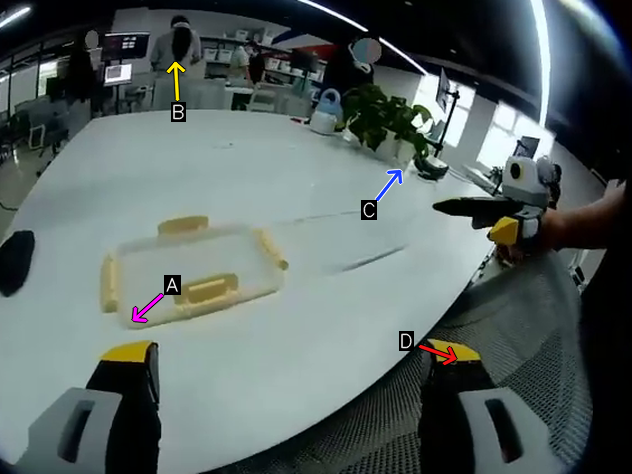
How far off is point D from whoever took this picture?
~0.080 m.
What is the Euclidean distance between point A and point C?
~0.857 m.
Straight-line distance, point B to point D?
~2.924 m.
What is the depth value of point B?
~1.669 m.
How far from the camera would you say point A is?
~0.152 m.
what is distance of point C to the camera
~0.803 m.
